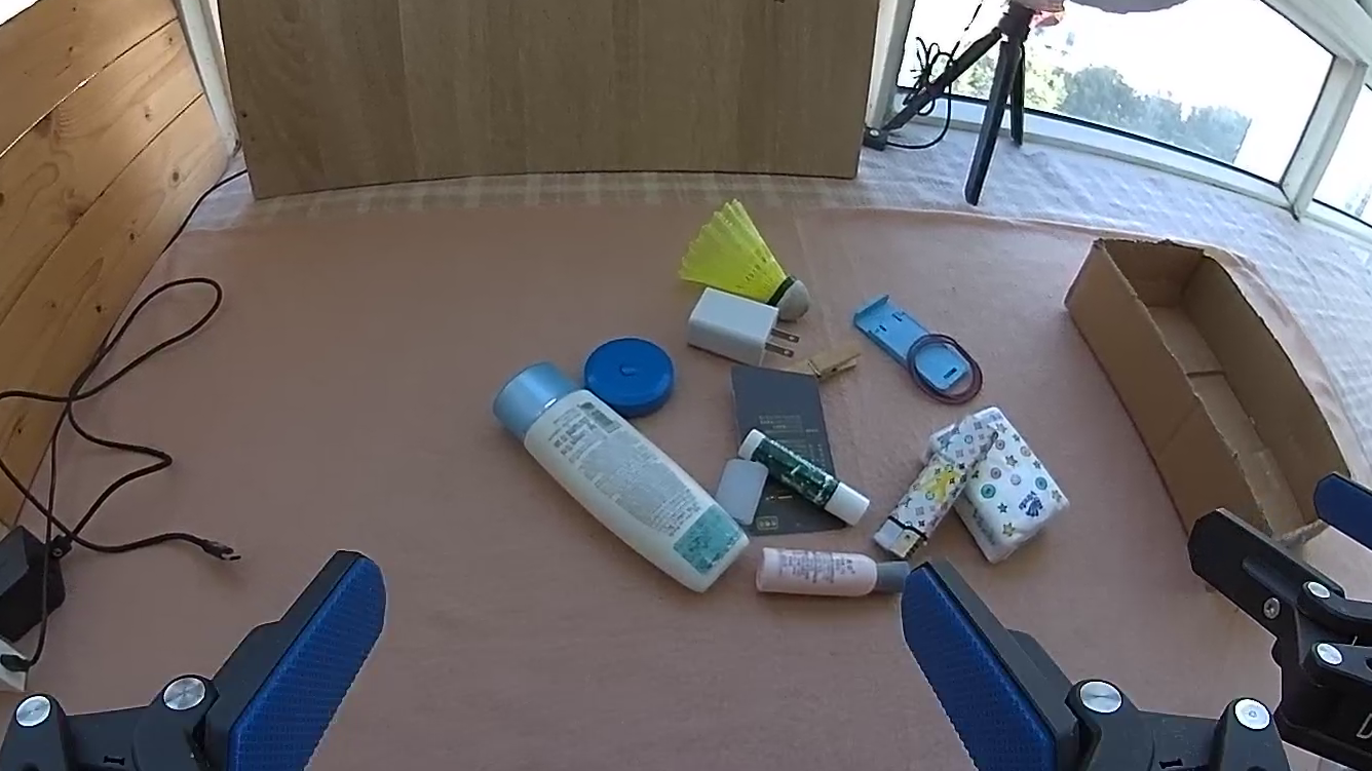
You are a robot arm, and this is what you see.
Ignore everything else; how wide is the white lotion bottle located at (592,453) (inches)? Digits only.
1.7
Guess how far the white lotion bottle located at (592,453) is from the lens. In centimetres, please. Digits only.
29.4
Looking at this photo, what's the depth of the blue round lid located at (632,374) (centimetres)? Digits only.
34.5
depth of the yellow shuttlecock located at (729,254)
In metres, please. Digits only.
0.375
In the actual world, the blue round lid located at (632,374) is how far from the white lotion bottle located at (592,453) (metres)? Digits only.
0.065
